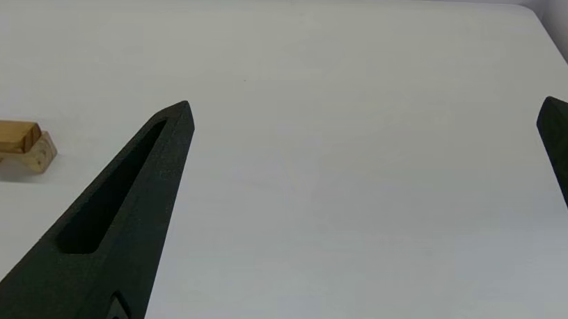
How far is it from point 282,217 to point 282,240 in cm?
2.3

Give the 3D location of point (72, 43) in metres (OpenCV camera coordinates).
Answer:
(-0.272, -0.151, 0.596)

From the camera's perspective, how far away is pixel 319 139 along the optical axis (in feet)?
1.44

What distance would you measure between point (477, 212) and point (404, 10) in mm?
372

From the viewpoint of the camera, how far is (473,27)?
587 mm

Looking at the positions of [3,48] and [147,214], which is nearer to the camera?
[147,214]

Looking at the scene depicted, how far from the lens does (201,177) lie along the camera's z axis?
41.2 cm

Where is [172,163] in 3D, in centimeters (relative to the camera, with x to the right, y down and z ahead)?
(-2.7, 0.1, 11.2)

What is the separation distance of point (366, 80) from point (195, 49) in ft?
0.72

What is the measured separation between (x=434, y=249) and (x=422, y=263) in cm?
1.7

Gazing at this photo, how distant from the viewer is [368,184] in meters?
0.40

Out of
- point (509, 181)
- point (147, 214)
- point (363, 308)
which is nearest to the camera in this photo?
point (147, 214)

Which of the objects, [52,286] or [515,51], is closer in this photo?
[52,286]

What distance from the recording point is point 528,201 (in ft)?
1.22

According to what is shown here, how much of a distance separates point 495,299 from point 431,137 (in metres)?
0.17

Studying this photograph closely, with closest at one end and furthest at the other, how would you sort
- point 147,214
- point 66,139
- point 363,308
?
point 147,214
point 363,308
point 66,139

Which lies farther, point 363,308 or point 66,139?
point 66,139

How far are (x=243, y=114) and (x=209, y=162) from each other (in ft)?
0.24

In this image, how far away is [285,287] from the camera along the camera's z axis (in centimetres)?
32.9

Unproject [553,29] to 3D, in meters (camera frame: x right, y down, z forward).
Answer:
(0.391, -0.189, 0.610)

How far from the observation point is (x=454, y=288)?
320 millimetres

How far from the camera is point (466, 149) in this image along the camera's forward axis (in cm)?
42.0

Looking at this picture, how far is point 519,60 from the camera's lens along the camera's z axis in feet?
1.72
